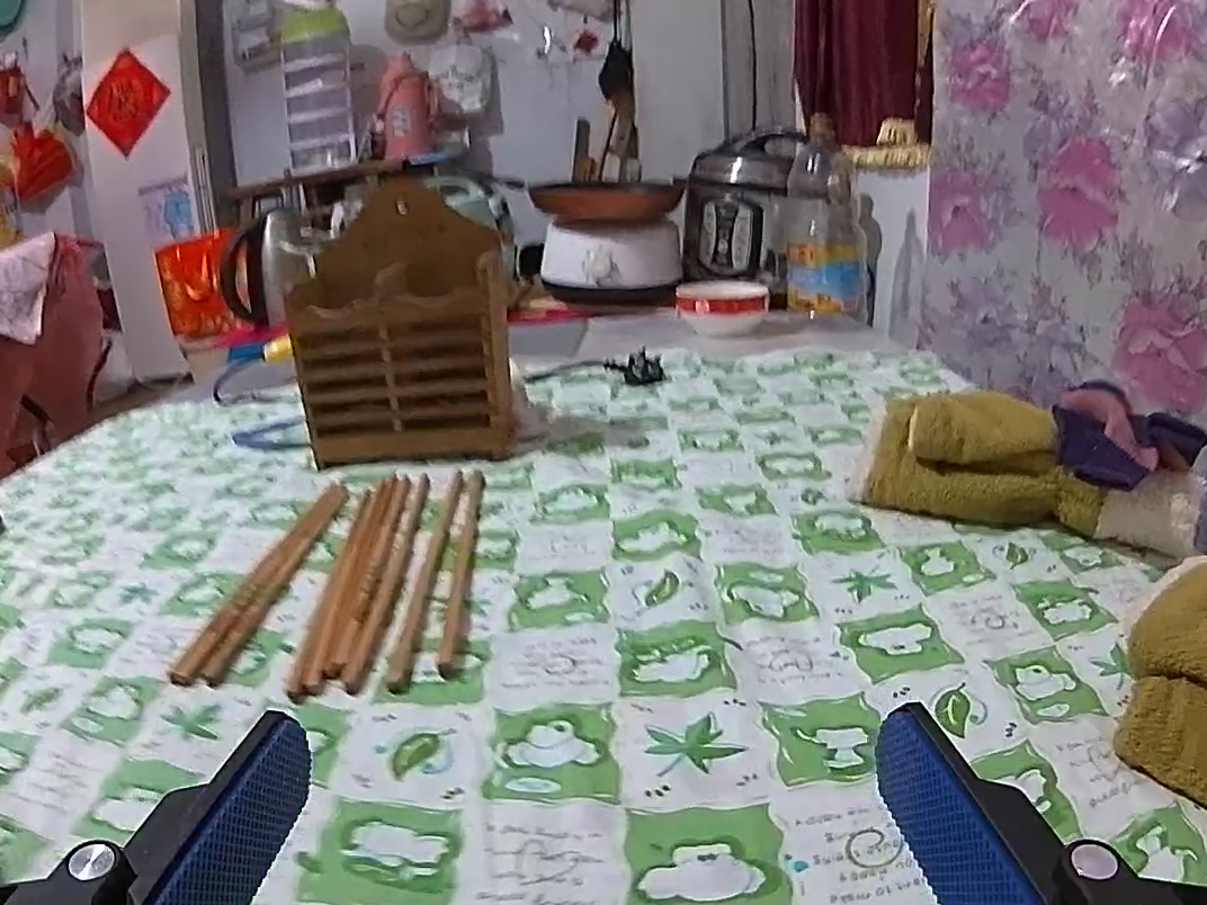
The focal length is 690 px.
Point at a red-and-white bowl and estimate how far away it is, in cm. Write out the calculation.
Position in the image: (722, 307)
Endpoints: (677, 309), (767, 309)
Size in the image = 767 - 677 = 90 px
Physical size: about 11.4 cm
Distance from the camera = focal length * physical size / size in the image = 690 * 11.4 / 90 = 87.4 cm
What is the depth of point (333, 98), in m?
1.90
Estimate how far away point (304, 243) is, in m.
1.06
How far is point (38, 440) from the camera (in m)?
1.62
